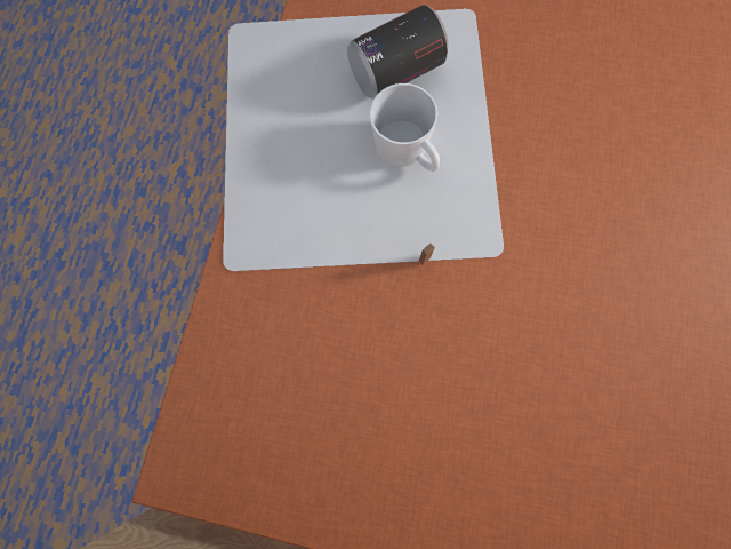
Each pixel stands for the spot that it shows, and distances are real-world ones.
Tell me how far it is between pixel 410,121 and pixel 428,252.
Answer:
20 centimetres.
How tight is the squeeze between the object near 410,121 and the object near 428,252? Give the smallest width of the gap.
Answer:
10 centimetres.
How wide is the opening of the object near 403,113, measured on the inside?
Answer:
7 centimetres.
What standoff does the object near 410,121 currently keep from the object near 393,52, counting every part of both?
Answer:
2 centimetres.
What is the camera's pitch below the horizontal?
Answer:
77°.
